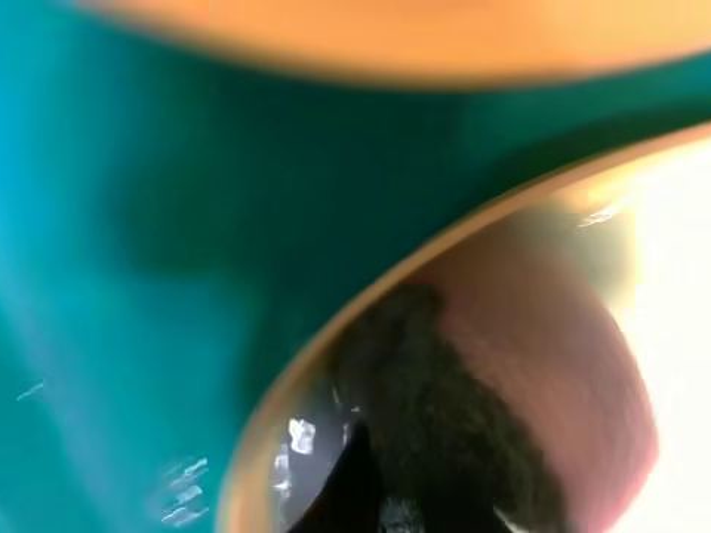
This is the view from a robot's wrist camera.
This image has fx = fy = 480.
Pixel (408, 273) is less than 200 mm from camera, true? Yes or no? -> yes
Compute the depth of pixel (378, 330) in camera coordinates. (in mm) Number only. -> 88
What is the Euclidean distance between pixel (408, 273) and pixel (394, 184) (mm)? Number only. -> 17
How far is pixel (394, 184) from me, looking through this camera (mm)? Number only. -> 80
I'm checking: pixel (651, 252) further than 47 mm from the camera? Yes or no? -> yes
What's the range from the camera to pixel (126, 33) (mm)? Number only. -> 74
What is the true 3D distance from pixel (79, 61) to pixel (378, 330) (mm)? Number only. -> 63
